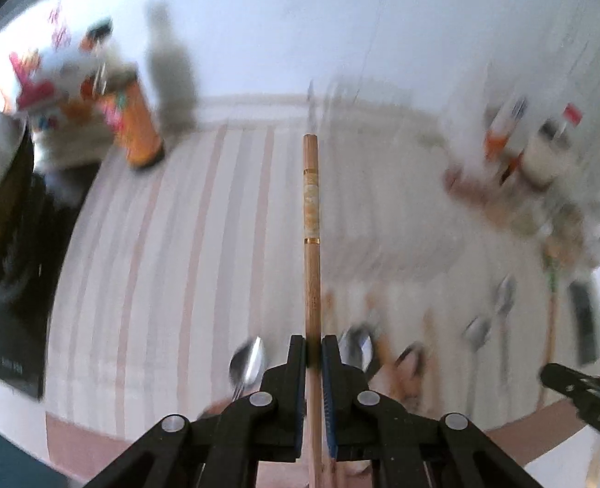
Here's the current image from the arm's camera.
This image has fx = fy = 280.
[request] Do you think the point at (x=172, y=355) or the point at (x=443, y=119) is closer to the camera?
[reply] the point at (x=172, y=355)
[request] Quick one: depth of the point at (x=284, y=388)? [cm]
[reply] 7.8 centimeters
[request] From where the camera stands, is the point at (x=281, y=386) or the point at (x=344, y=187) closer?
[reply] the point at (x=281, y=386)
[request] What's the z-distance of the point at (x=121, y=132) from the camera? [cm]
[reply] 30.7 centimeters
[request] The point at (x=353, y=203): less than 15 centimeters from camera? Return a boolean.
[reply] false
